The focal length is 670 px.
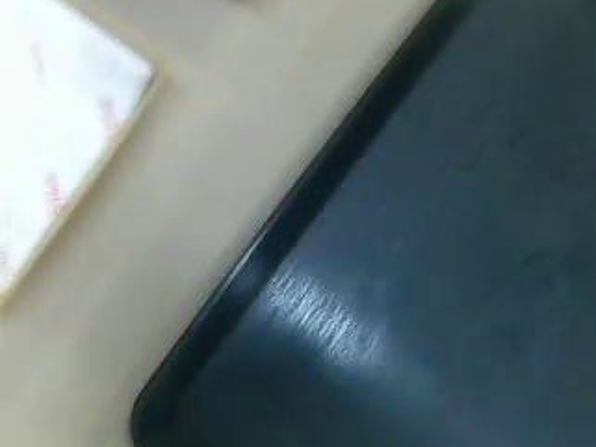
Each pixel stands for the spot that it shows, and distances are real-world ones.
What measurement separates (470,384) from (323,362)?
0.08 metres

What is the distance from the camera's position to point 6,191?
30.5 cm

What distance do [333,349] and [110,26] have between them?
192 millimetres

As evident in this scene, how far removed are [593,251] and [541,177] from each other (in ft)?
0.17

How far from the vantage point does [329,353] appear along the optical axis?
0.32 meters

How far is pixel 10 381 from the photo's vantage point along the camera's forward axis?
0.996 feet

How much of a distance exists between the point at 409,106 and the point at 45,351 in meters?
0.21

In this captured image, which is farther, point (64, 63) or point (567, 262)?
point (567, 262)

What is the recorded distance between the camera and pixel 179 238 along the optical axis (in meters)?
0.32

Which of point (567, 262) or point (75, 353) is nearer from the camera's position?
point (75, 353)

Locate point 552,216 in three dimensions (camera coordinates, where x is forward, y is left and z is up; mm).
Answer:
(340, -134, 7)

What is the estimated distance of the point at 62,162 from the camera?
12.18 inches

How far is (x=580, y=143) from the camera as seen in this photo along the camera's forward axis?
34.4cm

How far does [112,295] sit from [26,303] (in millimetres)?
43

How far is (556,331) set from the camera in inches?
13.36

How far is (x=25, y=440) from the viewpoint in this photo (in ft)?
1.00

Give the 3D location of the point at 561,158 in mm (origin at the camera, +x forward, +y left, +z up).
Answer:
(342, -140, 38)

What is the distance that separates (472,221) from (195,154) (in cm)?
14.0

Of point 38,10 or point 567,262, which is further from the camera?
point 567,262

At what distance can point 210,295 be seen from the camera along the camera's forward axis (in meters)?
0.29

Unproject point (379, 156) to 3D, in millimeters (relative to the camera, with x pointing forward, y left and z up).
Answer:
(326, -40, 33)
